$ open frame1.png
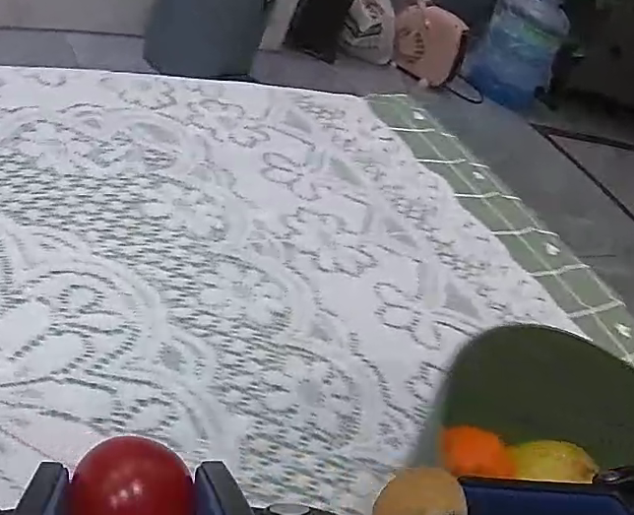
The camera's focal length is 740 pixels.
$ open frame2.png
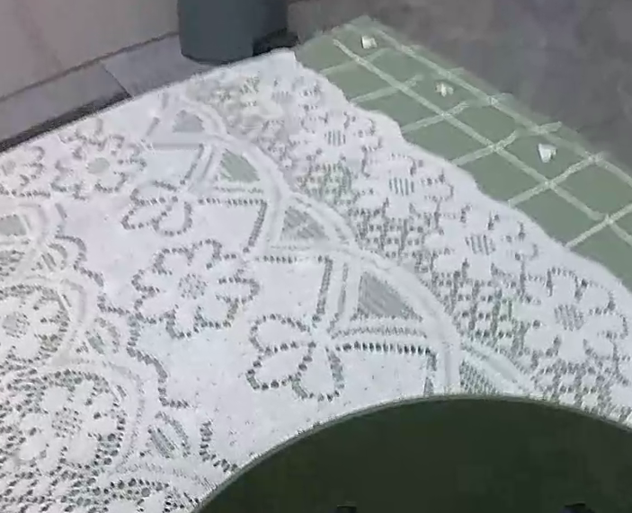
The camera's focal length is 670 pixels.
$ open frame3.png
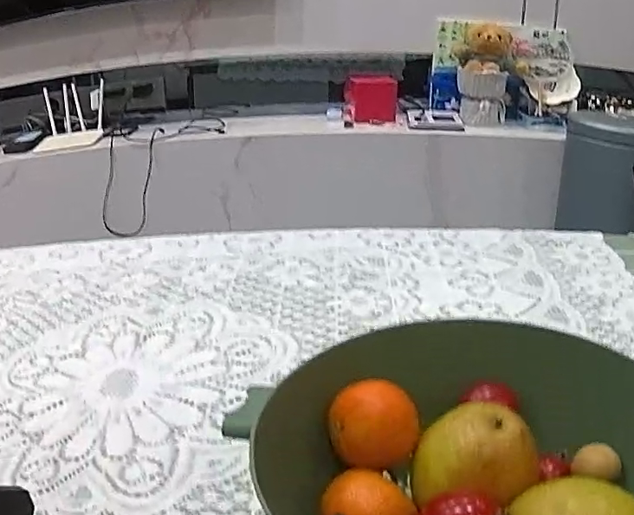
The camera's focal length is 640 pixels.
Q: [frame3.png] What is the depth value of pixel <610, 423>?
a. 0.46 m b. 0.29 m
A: b
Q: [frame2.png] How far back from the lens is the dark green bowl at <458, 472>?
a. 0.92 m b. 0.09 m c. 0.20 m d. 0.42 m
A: c
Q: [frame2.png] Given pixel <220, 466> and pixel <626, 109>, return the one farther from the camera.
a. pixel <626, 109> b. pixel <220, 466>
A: a
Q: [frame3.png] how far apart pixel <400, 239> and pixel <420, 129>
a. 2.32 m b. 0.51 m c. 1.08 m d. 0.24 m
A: c
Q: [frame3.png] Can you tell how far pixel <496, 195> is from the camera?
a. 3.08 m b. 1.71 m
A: b
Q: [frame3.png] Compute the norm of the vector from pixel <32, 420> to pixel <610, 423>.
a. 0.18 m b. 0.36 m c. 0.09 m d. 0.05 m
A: b
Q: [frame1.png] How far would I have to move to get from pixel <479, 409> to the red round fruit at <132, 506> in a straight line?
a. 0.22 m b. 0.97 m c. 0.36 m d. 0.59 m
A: a
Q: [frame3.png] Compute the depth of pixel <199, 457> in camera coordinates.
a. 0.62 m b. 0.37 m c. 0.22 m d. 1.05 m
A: b
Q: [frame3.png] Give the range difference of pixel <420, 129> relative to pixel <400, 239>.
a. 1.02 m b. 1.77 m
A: a
